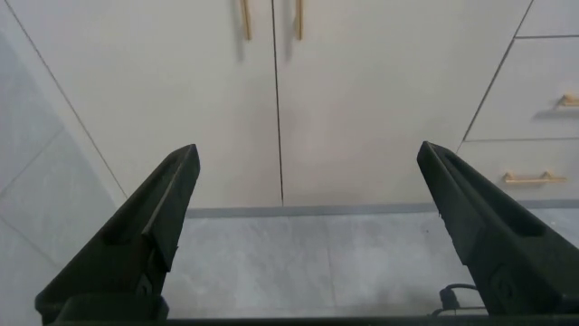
When the surface at x=484, y=53 and the surface at x=370, y=189 are compared by camera distance, the farther is the surface at x=370, y=189.
The cabinet doors at x=270, y=91 is at a depth of 0.527 m.
The depth of the surface at x=49, y=137 is 0.528 m.
The surface at x=261, y=305 is at a depth of 0.681 m.
The direct distance between the cabinet doors at x=270, y=91 and the surface at x=49, y=137 works out to 0.410 m.
distance from the surface at x=370, y=189 to the surface at x=32, y=49 is roughly 0.704 m
In this photo, of the surface at x=331, y=18 and the surface at x=329, y=165, the more distant one is the surface at x=329, y=165.
The distance from the camera to the surface at x=32, y=49 is 0.465 m.
